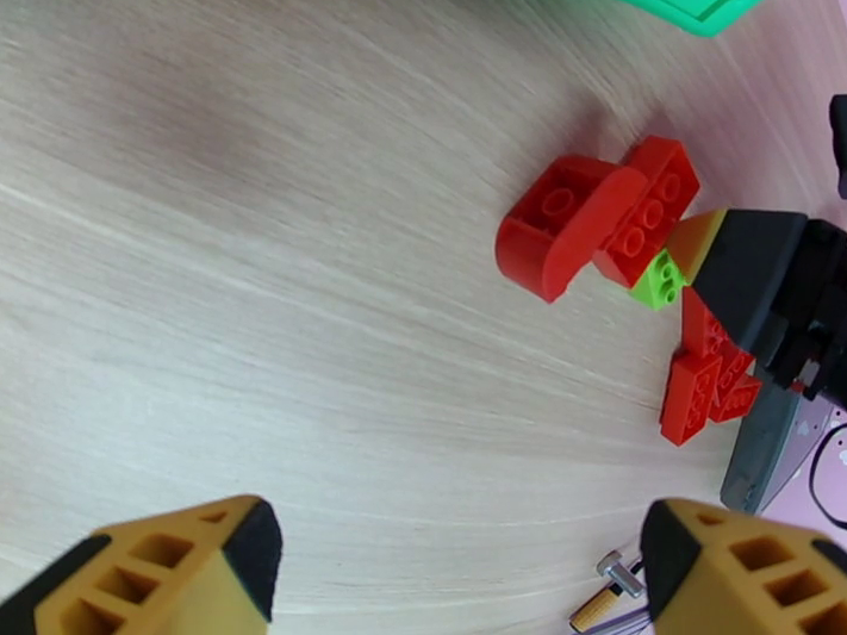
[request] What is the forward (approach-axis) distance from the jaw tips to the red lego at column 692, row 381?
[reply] roughly 16.4 cm
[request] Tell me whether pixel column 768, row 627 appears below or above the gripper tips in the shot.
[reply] below
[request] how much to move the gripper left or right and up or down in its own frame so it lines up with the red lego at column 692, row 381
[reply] 14.5 cm to the right, then 10.1 cm down
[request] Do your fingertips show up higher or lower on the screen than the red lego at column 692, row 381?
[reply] lower
